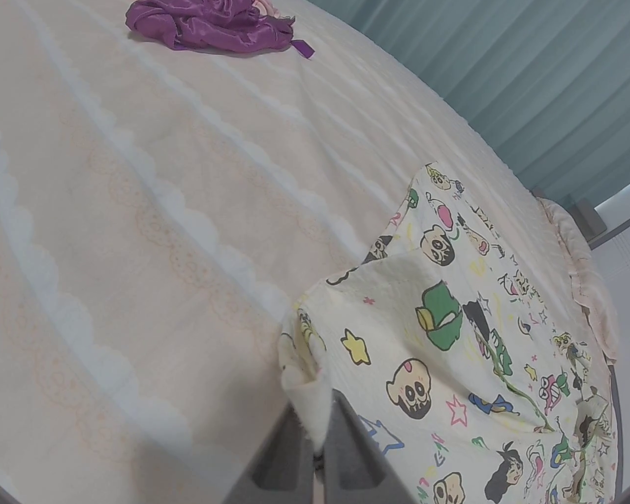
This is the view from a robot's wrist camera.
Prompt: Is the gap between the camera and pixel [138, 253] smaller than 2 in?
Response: No

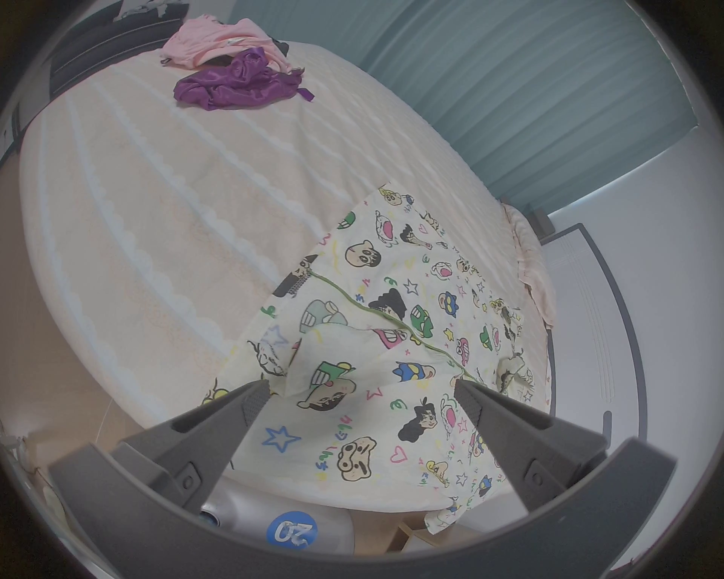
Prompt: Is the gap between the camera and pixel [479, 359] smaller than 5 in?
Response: No

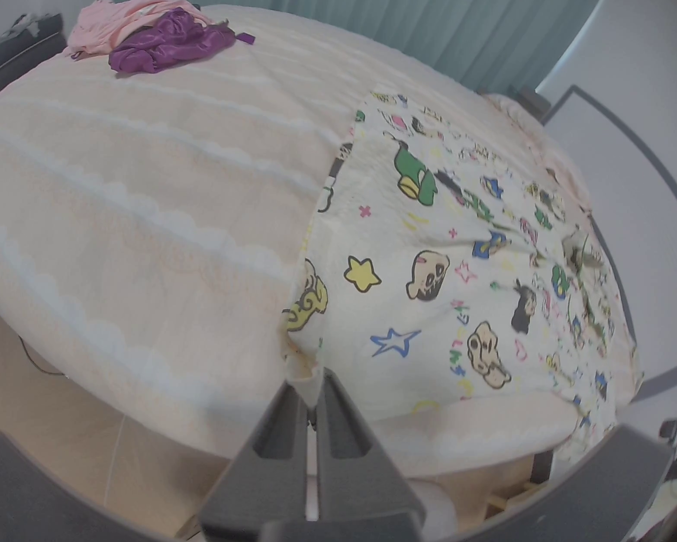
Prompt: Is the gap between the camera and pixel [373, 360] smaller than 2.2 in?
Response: No

